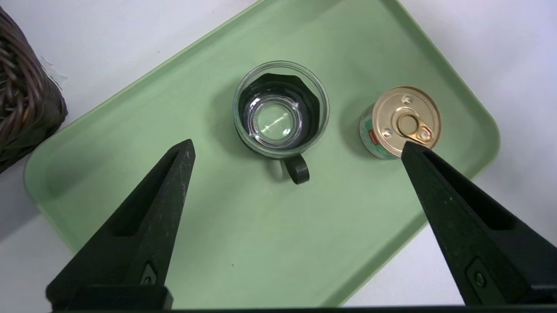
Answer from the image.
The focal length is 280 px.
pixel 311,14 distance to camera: 28.9 cm.
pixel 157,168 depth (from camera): 9.7 cm.
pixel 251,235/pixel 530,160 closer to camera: Pixel 251,235.
